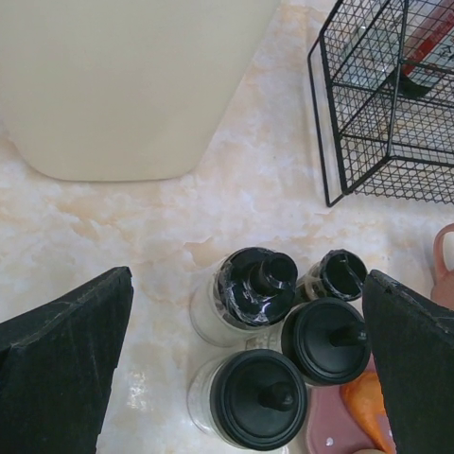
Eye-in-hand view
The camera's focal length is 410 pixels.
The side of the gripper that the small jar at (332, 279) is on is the right.
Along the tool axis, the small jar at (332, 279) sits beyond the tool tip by 3 inches.
